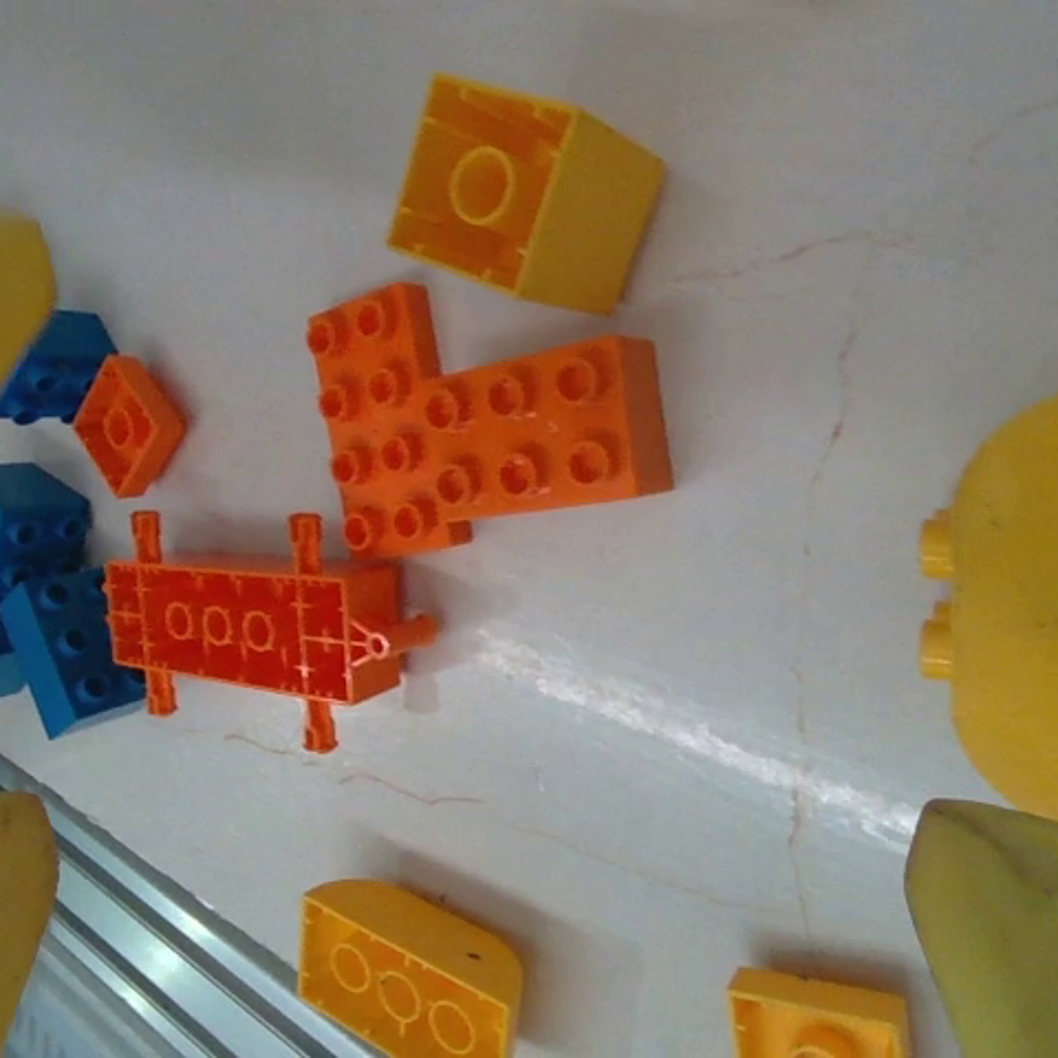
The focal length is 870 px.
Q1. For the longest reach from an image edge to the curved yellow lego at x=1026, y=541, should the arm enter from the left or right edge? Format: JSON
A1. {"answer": "left"}

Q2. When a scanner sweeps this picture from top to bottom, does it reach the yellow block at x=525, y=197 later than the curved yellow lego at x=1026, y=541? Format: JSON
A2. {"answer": "no"}

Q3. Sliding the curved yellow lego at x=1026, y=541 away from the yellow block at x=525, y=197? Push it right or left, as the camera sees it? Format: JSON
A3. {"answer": "right"}

